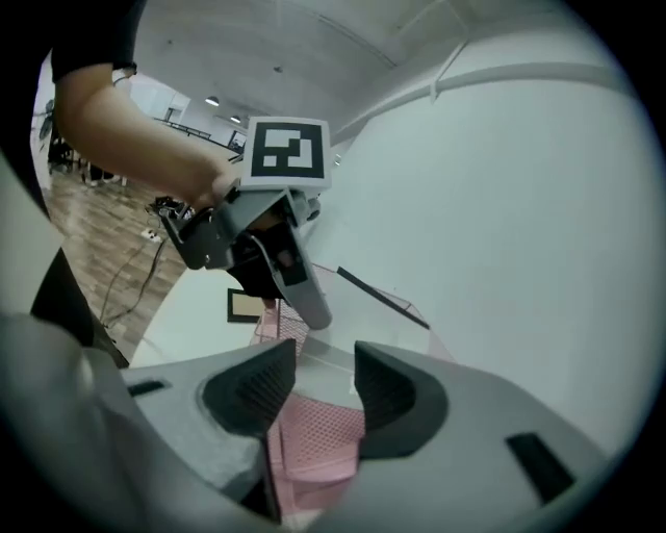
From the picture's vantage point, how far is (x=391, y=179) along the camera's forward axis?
0.694m

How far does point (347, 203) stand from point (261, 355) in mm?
1081

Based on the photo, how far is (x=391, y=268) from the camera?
0.528 meters

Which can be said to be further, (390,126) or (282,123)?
(390,126)

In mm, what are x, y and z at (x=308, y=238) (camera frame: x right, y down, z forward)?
(-190, -249, 1458)

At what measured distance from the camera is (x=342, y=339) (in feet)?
0.520

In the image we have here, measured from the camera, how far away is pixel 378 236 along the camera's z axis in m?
0.645

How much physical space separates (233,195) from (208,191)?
0.194 feet

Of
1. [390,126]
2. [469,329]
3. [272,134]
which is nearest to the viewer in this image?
[272,134]

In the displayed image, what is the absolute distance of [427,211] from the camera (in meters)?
0.469

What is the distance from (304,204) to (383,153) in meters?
1.054

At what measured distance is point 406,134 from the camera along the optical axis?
0.702 meters

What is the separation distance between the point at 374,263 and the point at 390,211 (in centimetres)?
24.2

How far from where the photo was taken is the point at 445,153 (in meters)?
0.449

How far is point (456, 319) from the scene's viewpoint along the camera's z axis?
29.8 cm

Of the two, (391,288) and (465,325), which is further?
(391,288)

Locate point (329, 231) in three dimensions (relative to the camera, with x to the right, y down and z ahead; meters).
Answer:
(0.005, -0.241, 1.105)
